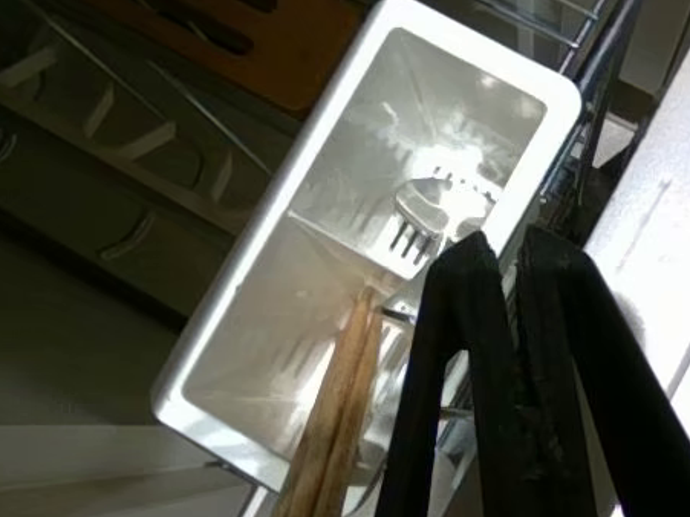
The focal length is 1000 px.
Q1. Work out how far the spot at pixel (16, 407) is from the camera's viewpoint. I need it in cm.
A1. 27.7 centimetres

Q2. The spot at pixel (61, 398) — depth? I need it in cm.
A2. 30.5 centimetres

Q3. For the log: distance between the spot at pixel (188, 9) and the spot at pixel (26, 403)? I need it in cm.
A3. 18.1 centimetres

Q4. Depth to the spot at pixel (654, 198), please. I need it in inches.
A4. 5.2 inches

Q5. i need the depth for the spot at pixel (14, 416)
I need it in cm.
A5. 27.0 centimetres

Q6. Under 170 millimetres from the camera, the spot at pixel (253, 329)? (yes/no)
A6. no

